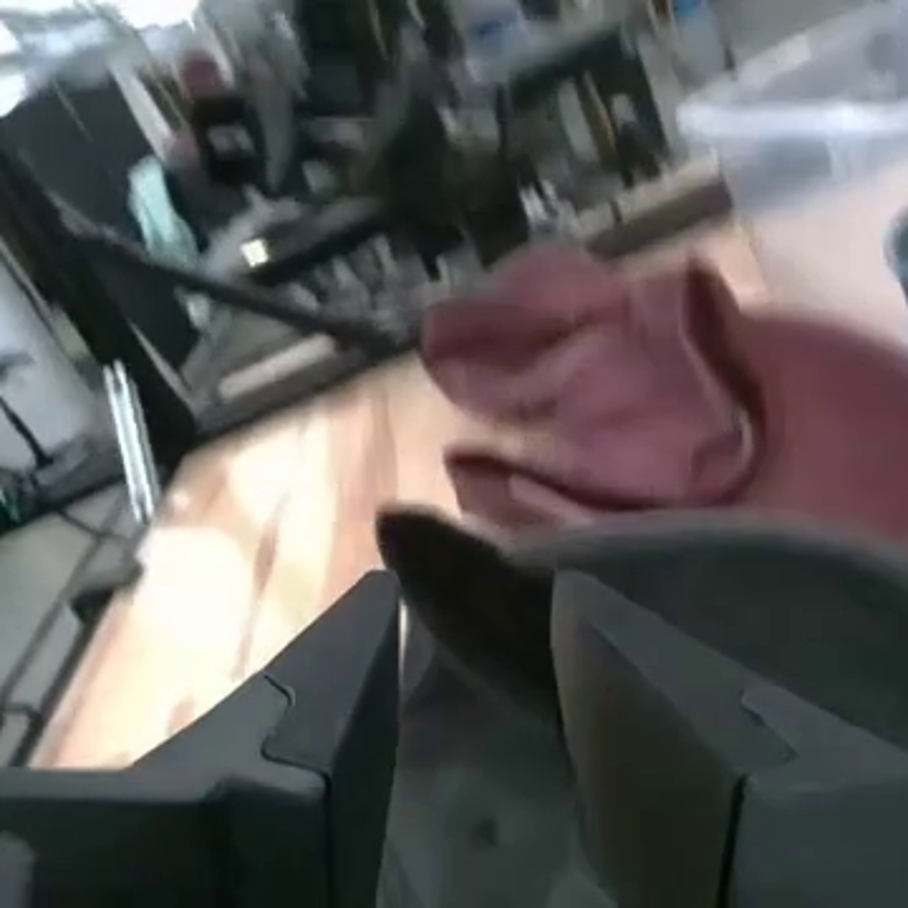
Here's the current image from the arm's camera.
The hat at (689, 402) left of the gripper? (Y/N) N
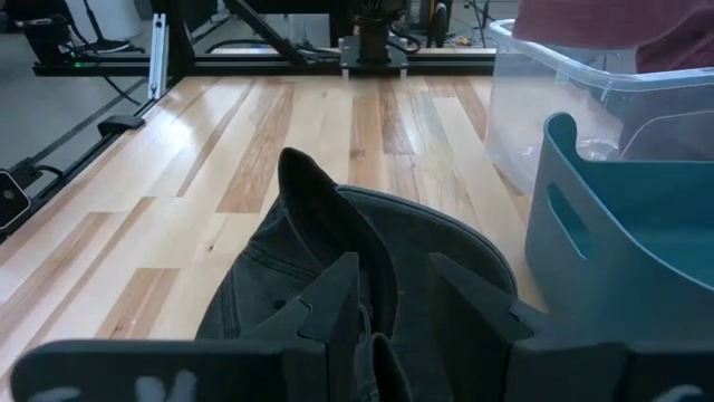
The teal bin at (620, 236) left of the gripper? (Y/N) N
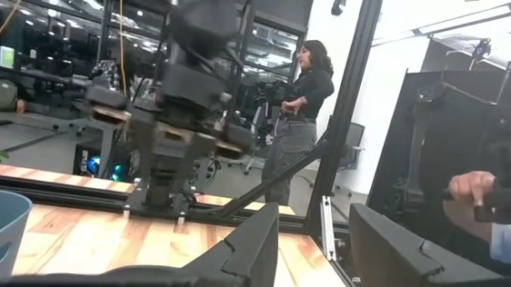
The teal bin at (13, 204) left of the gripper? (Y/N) Y
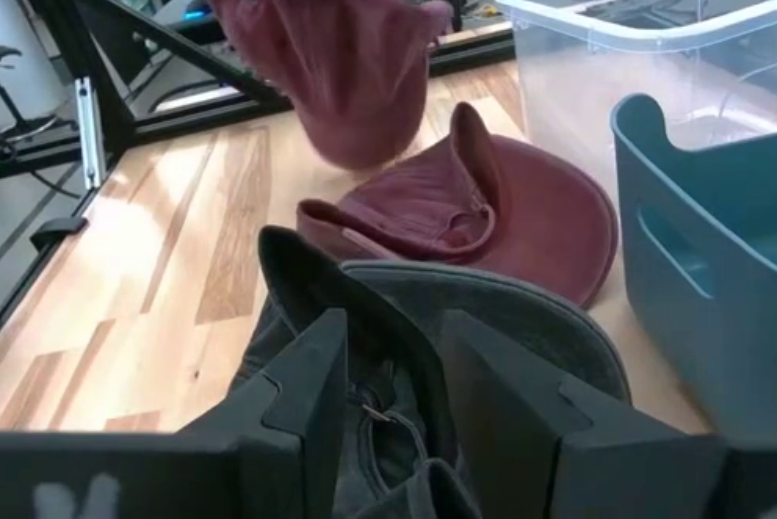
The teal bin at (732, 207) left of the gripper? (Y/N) N
